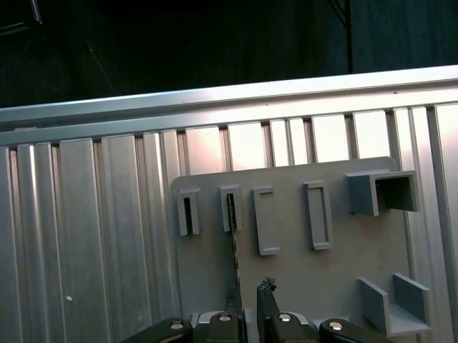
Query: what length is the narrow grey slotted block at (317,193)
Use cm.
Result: 5.9 cm
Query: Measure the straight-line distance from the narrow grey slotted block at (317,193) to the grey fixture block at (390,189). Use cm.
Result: 6.5 cm
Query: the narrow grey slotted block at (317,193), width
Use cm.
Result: 1.9 cm
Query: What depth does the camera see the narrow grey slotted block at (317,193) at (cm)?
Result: 24.9 cm
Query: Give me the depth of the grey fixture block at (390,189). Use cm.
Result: 24.9 cm
